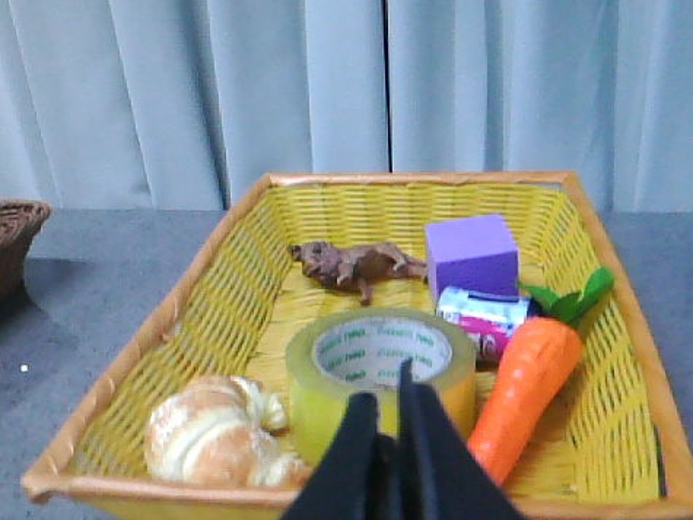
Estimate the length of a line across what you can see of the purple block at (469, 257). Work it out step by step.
Physical size: about 6.2 cm
Edges: (428, 262), (517, 253)
Size in pixels = sqrt((517 - 428)^2 + (262 - 253)^2) = 89 px
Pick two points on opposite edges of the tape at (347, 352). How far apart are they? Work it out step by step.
Physical size: about 10.3 cm
Edges: (290, 394), (474, 361)
Size in pixels = sqrt((474 - 290)^2 + (394 - 361)^2) = 187 px
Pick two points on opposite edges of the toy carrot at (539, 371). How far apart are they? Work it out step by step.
Physical size: about 3.7 cm
Edges: (502, 355), (565, 382)
Size in pixels = sqrt((565 - 502)^2 + (382 - 355)^2) = 69 px
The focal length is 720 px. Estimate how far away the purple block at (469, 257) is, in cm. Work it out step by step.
Depth = focal length * physical size / size in pixels = 720 * 6.2 / 89 = 50.2 cm
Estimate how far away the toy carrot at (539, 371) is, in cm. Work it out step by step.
Depth = focal length * physical size / size in pixels = 720 * 3.7 / 69 = 38.6 cm
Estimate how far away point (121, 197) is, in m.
0.839
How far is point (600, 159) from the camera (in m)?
0.757
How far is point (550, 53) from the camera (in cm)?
70.8
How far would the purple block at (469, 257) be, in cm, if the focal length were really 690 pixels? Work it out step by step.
Depth = focal length * physical size / size in pixels = 690 * 6.2 / 89 = 48.1 cm
